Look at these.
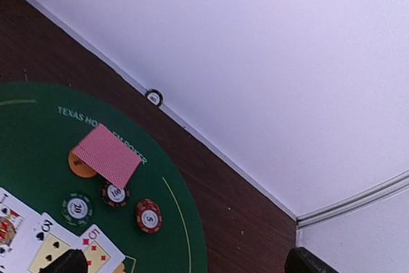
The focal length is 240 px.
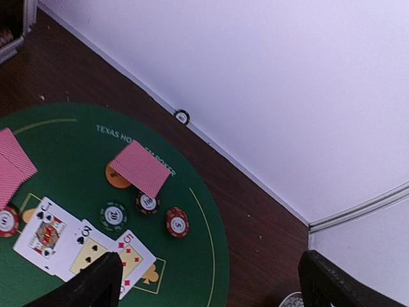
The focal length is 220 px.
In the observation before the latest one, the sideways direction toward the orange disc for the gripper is left.
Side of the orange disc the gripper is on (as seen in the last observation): right
